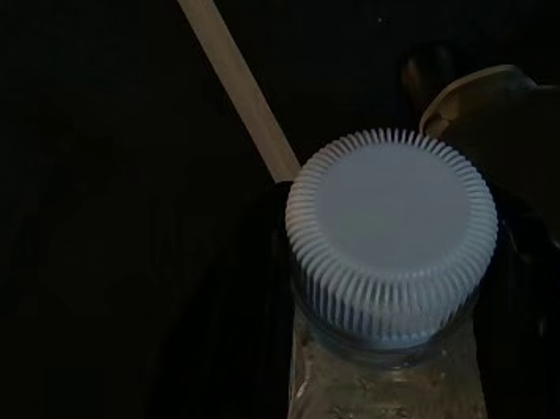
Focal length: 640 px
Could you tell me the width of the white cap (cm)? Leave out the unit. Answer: 2.8
